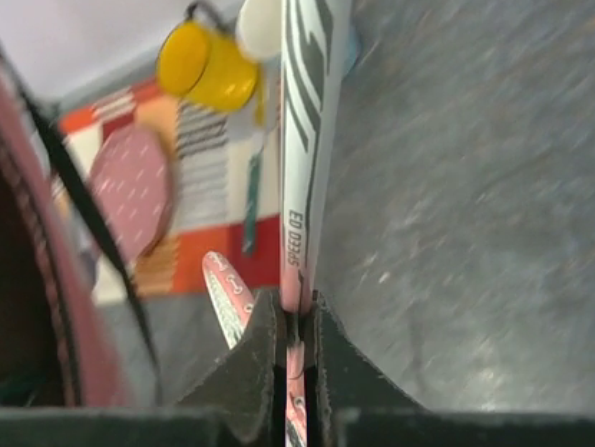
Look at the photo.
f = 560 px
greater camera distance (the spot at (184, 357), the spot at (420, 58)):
spot at (184, 357)
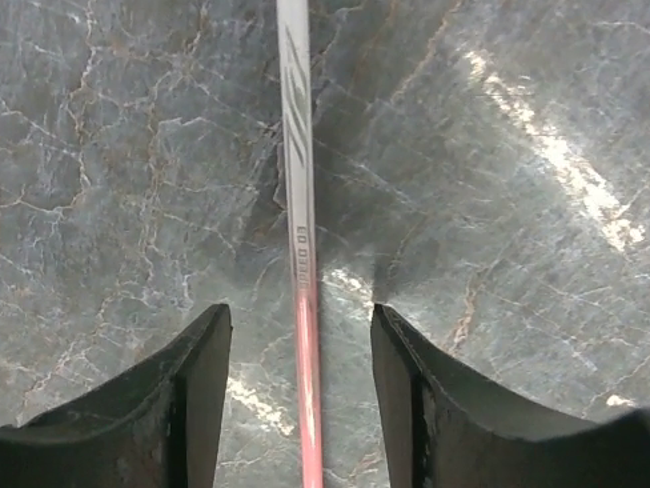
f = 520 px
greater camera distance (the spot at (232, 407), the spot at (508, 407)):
spot at (232, 407)
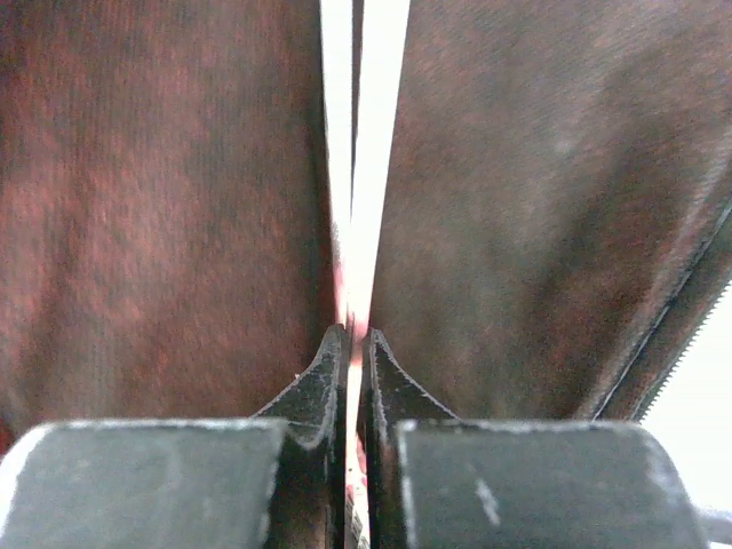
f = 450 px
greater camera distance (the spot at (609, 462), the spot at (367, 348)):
spot at (367, 348)
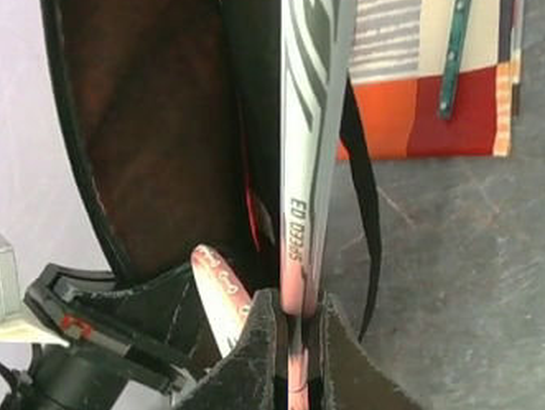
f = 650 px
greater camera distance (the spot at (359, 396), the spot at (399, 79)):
spot at (399, 79)
